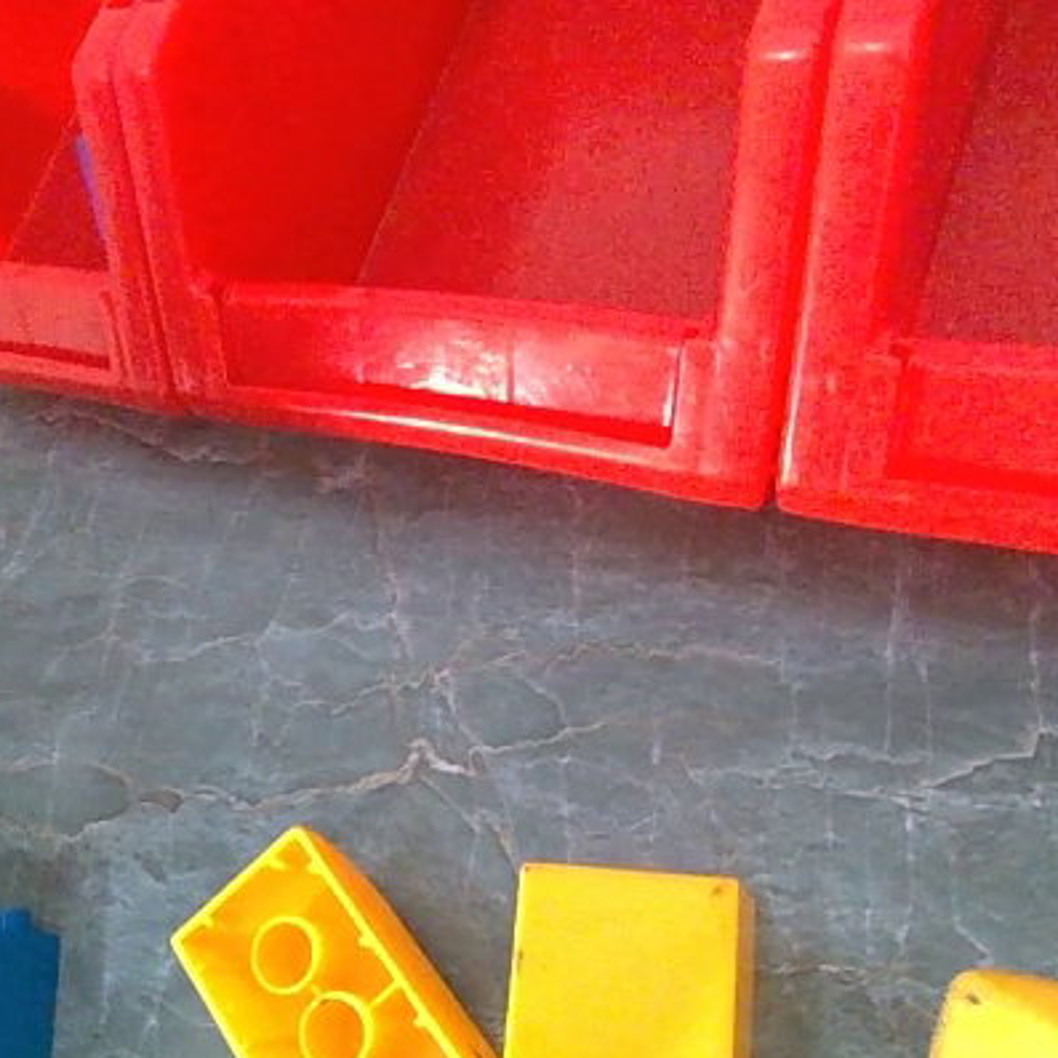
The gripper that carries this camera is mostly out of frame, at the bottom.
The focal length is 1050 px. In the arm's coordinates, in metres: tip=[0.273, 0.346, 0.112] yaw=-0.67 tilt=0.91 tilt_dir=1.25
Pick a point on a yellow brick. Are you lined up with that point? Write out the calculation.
Yellow brick: pixel (630, 979)
Going straight down, the gripper lands at: (585, 1032)
Error right in the image ≈ 0.006 m
Error up in the image ≈ 0.006 m
Image right, in the arm's axes = (cos(yaw), sin(yaw)) = (cos(-0.67), sin(-0.67)) = (0.784, -0.621)
Image up, in the arm's axes = (-sin(yaw), cos(yaw)) = (0.621, 0.784)
Move = error right · image right + error up · image up = 0.006 · (0.784, -0.621) + 0.006 · (0.621, 0.784) = (0.008, 0.001) m
Goal = tip + move = (0.273, 0.346) + (0.008, 0.001) = (0.281, 0.347) m
Distance to move = √(0.008² + 0.001²) = 0.008 m
Lined up (within 0.02 m)? 0.008 < 0.02, so yes
